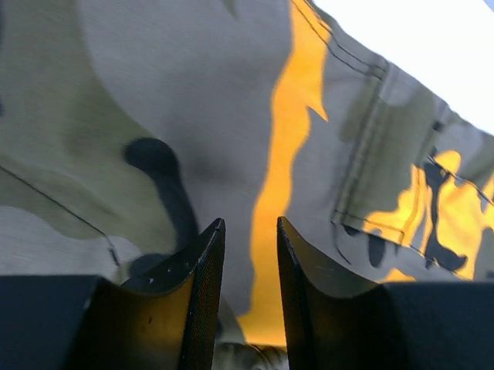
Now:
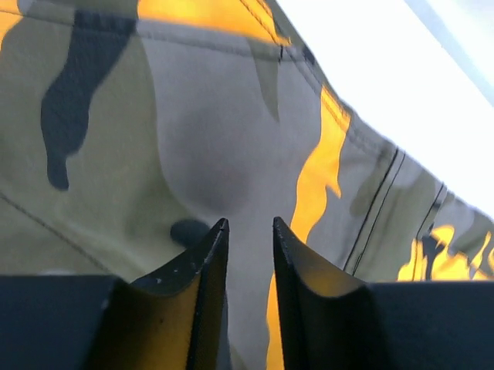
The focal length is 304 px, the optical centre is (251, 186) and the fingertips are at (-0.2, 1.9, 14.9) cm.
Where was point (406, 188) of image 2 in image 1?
[401, 107]
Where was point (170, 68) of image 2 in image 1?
out of view
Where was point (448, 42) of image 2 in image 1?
out of view
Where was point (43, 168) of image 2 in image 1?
out of view
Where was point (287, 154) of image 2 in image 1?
[254, 61]
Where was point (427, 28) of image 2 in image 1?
out of view
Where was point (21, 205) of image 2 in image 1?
out of view
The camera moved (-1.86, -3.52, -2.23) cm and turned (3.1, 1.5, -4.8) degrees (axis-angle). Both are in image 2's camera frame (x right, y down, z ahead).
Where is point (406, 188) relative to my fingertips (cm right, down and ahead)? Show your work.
In image 1: (401, 107)
Lens distortion: small
With the camera's turn undone = (401, 107) rotated by (-3.1, -1.5, 4.8) degrees = (395, 137)
Shift in y = 137 - 188 = -51 px
Pixels from centre = 137 - 186 = -49 px
Depth = (focal length * move down - pixels from centre * move ahead) / shift = (304 * (-3.52) - (-49) * (-2.23)) / (-51) = (-1070.08 - 109.27) / (-51) = -1179.35 / (-51) = 23.1 cm
Right of the camera = (x - centre x) * depth / focal length = (406 - 251) * 23.1 / 304 = 11.8 cm
Down from the camera = (y - centre y) * depth / focal length = (188 - 186) * 23.1 / 304 = 0.2 cm
Offset = (right, down, depth) - fingertips = (11.8, 0.2, 23.1) - (-0.2, 1.9, 14.9) = (12.0, -1.7, 8.2) cm
Is that point where the fingertips would close? no
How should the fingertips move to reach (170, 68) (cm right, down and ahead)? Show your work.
In image 1: out of view, so can't triangulate
Depth ≈ 15.1 cm
Right of the camera = (x - centre x) * depth / focal length = (170 - 251) * 15.1 / 304 = -4.0 cm
Down from the camera = (y - centre y) * depth / focal length = (68 - 186) * 15.1 / 304 = -5.9 cm
Offset = (right, down, depth) - fingertips = (-4.0, -5.9, 15.1) - (-0.2, 1.9, 14.9) = (-3.8, -7.8, 0.2) cm
Is that point where the fingertips would close? no
